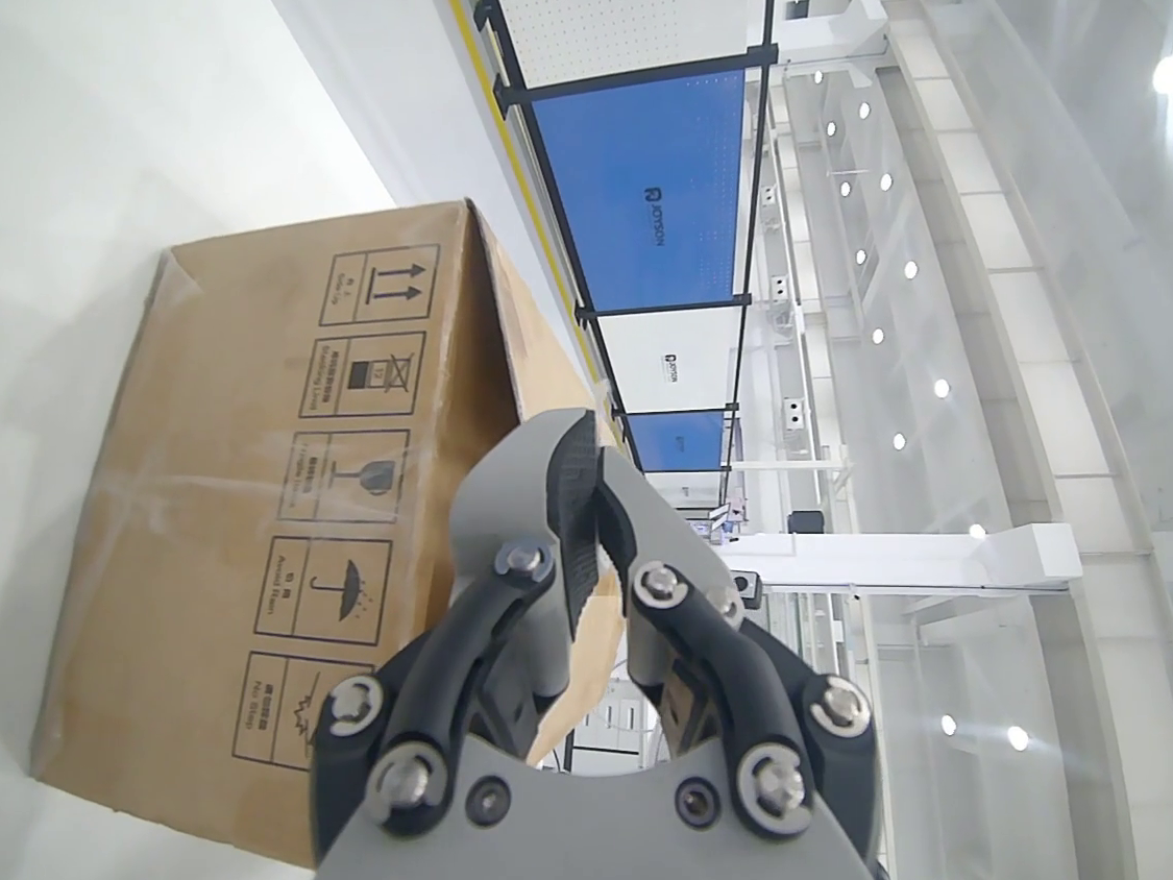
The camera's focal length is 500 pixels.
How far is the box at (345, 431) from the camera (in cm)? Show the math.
Physical size: about 23.6 cm
Edges: (210, 837), (420, 207)
Size in the image = sqrt((420 - 210)^2 + (837 - 207)^2) = 664 px
Distance from the camera = focal length * physical size / size in the image = 500 * 23.6 / 664 = 17.8 cm
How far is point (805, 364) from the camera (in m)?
6.14
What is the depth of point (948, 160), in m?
4.85
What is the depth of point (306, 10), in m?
1.08
